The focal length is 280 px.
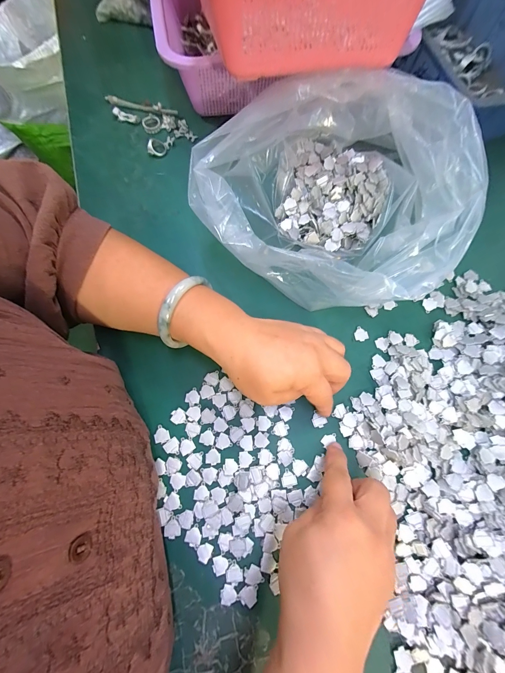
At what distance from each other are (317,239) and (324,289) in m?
0.067

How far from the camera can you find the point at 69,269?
9.01 inches

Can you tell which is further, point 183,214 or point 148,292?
point 183,214

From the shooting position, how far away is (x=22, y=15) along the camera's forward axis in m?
0.589

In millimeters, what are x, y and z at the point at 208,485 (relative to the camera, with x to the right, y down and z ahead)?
(-40, 136, 255)

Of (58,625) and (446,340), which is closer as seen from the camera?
(58,625)

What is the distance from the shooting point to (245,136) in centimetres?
29.1

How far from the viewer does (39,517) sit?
147 millimetres

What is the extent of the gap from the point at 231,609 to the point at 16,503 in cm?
19.5

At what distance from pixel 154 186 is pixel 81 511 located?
345mm

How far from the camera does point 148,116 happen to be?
0.370 meters

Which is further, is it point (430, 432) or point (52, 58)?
point (52, 58)

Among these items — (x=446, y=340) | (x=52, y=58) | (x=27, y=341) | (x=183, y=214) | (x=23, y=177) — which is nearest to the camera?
(x=27, y=341)

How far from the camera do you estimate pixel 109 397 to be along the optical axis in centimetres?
20.5

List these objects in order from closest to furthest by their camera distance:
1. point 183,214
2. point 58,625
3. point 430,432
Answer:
1. point 58,625
2. point 430,432
3. point 183,214

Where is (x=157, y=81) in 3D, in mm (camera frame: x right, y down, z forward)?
(-140, -376, 413)

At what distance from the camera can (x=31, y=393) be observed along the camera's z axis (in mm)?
157

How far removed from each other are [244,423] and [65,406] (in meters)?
0.152

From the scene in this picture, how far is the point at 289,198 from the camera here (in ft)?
1.038

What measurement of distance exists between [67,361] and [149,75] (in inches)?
18.25

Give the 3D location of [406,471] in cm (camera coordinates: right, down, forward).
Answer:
(14.3, 12.5, 25.9)

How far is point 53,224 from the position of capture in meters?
0.212

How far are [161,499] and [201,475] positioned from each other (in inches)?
1.52
